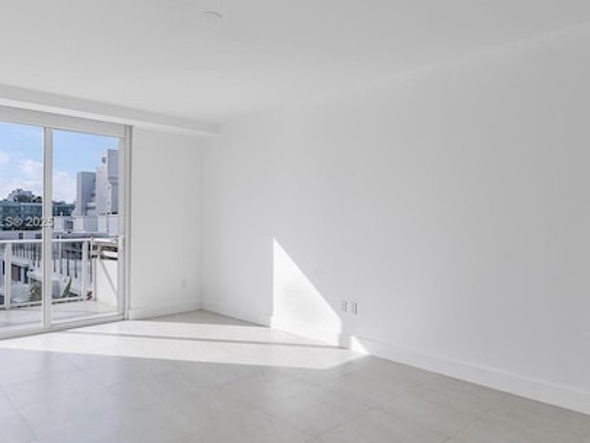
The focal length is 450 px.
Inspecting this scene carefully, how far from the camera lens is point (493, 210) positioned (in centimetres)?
338

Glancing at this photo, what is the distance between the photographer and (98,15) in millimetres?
2976

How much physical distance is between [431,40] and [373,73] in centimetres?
82

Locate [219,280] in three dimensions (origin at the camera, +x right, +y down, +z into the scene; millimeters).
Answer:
(-1013, 804, 6305)

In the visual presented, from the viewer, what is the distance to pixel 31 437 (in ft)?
9.30

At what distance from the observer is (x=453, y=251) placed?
3631mm

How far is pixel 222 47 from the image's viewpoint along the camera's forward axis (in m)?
3.46

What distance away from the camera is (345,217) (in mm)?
4523

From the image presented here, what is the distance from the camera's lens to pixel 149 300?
6081mm

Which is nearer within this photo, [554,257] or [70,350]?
[554,257]

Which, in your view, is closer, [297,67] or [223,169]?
[297,67]

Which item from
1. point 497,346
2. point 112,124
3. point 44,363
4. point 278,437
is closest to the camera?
point 278,437

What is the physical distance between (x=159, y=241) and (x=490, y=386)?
4426 mm

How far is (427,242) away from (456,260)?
0.30 metres

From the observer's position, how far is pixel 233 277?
6054mm

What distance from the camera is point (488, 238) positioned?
341 cm

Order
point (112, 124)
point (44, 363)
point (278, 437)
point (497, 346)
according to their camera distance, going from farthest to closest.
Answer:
point (112, 124)
point (44, 363)
point (497, 346)
point (278, 437)

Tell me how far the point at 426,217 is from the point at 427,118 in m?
0.85

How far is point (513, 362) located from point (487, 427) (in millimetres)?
708

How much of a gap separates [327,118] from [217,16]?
1.95 m

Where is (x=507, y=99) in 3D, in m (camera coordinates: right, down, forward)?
(1.60, -0.92, 3.30)

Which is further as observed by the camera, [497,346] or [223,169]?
[223,169]

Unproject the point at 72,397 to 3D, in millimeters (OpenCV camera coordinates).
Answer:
(-1599, 1271, 3438)
